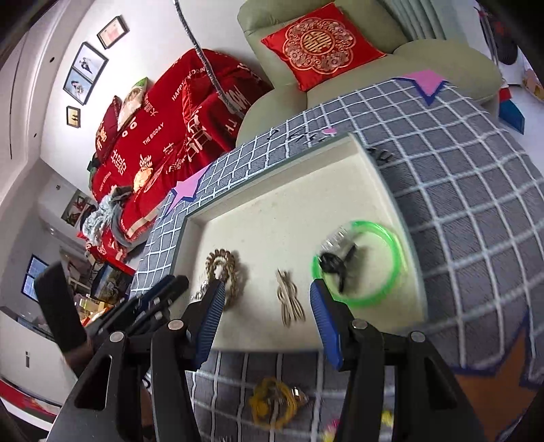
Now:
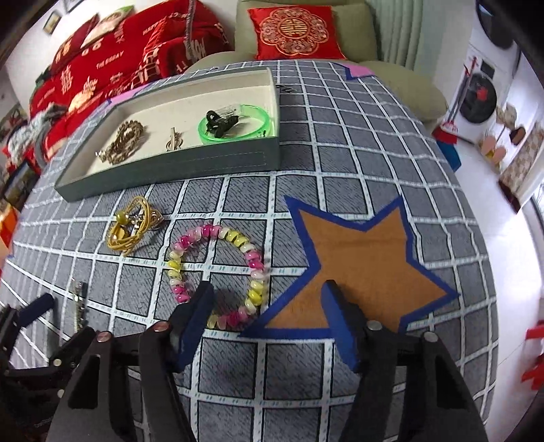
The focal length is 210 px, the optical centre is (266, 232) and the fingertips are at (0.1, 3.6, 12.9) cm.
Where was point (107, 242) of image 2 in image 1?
[251, 413]
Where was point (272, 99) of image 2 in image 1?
[382, 195]
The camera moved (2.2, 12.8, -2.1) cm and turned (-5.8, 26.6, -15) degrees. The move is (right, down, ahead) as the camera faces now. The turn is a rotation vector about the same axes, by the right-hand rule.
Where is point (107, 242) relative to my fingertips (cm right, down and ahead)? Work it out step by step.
In image 1: (251, 413)
Lens distortion: too large to triangulate
Depth ≈ 13.9 cm
Right of the camera ≈ -13.3 cm
Down from the camera ≈ 0.9 cm
From the fingertips = (right, down, depth) - fingertips = (-13.3, 0.9, 13.9) - (0.1, 3.6, 12.9) = (-13.4, -2.7, 1.0) cm
Between the fingers? no
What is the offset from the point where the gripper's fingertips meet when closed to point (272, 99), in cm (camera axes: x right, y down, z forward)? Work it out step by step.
In image 1: (382, 195)
Lens distortion: too large to triangulate
Depth ≈ 21.3 cm
Right of the camera ≈ 0.8 cm
Down from the camera ≈ -15.8 cm
From the fingertips = (right, down, depth) - fingertips = (0.8, -15.8, 21.3) - (0.1, 3.6, 12.9) = (0.7, -19.4, 8.4) cm
Between the fingers? no
